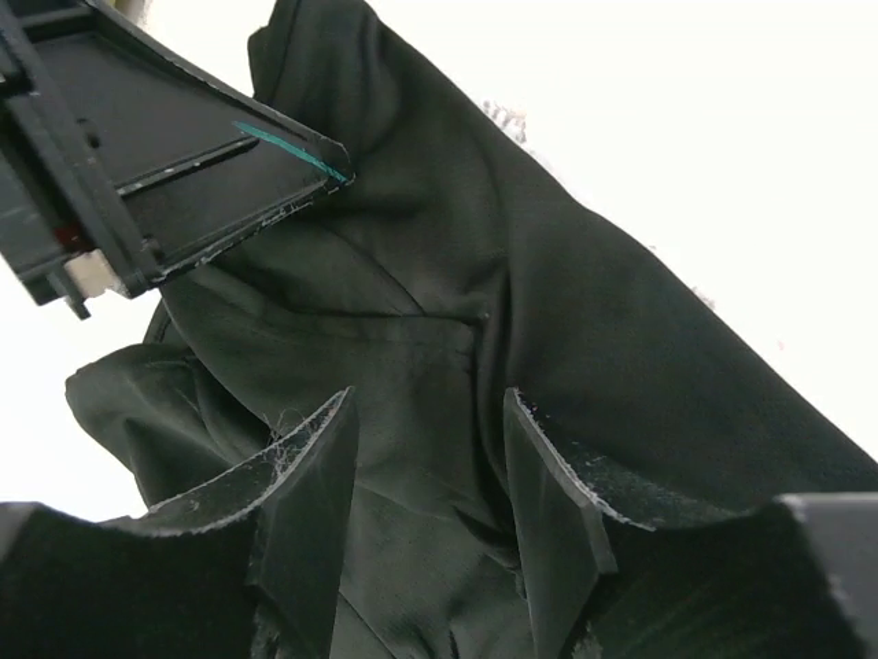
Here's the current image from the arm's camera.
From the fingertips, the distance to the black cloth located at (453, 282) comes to 4.4 cm.
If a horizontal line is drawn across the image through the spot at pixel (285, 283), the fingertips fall below it.
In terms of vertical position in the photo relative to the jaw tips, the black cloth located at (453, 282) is further up.
